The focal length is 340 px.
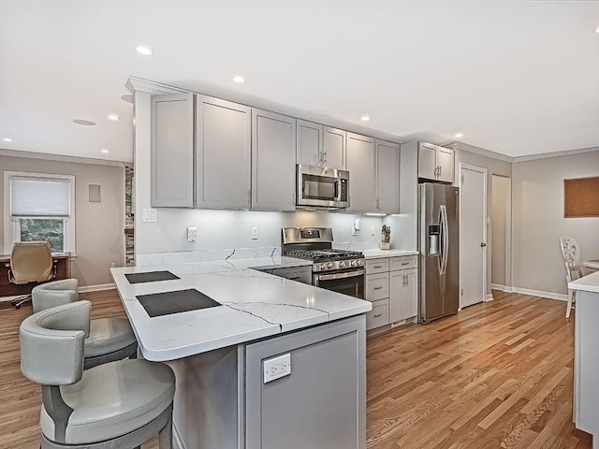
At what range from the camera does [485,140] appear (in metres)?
4.66

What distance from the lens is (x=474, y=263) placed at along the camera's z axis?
5.10m

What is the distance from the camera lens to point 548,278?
217 inches

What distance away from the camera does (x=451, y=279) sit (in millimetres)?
4504

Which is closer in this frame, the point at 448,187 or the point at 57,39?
the point at 57,39

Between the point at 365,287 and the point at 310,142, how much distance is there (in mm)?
1701

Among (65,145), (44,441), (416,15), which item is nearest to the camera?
(44,441)

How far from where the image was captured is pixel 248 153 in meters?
3.15

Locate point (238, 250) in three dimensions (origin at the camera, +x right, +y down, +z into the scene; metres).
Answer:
(-0.63, 0.26, 3.43)

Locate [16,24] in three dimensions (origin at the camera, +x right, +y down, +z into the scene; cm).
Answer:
(-168, -119, 199)

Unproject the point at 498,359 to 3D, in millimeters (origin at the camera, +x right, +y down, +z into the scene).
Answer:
(1844, 1254, 3107)

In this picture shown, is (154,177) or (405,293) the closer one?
(154,177)

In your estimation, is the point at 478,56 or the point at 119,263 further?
the point at 119,263

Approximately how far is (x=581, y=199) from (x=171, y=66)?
19.6 feet

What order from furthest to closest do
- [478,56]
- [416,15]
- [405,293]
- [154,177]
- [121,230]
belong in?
1. [121,230]
2. [405,293]
3. [154,177]
4. [478,56]
5. [416,15]

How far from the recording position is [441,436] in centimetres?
200

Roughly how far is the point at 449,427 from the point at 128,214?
241 inches

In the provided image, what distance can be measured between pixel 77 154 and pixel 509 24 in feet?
20.7

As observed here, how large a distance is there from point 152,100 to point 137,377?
2292mm

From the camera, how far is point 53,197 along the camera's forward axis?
5.79 m

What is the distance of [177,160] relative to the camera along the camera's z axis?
2809 millimetres

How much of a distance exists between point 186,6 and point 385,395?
9.20ft

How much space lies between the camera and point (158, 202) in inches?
110
